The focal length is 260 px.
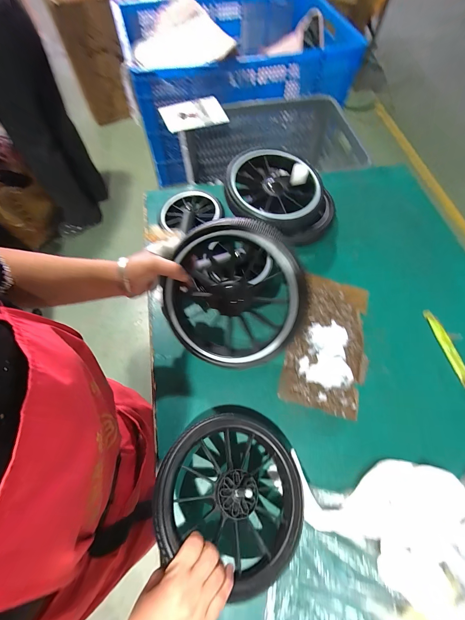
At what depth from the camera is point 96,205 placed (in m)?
1.540

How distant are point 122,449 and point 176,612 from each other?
0.650 ft

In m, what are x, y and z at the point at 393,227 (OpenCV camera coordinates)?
(0.426, -0.217, 0.688)

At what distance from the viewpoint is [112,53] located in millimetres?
1462

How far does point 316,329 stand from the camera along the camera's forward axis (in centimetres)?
56.6

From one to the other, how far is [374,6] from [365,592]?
2.733m

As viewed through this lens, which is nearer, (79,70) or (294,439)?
(294,439)

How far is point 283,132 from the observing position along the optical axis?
107.0cm

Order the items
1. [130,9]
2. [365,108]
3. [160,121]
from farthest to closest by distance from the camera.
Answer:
[365,108], [130,9], [160,121]

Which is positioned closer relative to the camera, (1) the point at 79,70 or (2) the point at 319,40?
(2) the point at 319,40

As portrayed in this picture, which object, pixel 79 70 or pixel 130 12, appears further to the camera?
pixel 79 70

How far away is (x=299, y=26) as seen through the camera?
129.8 cm

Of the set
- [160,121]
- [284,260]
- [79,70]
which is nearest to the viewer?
[284,260]

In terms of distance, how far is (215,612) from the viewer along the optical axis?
0.301 m

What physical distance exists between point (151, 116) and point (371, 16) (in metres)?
1.864

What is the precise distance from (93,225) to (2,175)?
47.8 centimetres

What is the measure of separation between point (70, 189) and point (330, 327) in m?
1.357

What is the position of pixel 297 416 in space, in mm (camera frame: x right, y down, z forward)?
(125, 205, 499)

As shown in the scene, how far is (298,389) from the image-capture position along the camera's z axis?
20.23 inches

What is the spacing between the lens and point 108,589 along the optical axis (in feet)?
1.311

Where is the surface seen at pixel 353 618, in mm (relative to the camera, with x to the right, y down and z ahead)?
(172, 441, 367)

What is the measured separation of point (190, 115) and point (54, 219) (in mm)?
973

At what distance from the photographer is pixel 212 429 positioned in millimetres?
438
